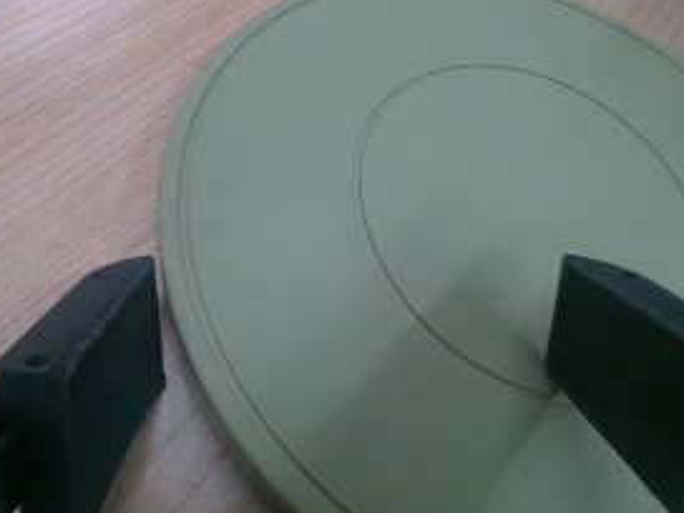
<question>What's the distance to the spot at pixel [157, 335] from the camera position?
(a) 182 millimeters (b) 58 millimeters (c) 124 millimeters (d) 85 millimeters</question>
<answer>d</answer>
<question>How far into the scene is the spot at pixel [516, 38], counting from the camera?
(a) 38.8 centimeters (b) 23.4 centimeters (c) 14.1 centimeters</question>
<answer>c</answer>
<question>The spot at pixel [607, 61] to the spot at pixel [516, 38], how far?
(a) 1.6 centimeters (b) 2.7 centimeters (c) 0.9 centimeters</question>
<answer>b</answer>
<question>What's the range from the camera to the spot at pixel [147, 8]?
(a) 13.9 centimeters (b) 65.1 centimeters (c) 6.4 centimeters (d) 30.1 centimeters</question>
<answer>a</answer>
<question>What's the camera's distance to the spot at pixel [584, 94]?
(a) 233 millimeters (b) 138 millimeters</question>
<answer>b</answer>
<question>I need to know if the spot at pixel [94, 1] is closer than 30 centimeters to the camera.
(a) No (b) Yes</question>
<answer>b</answer>
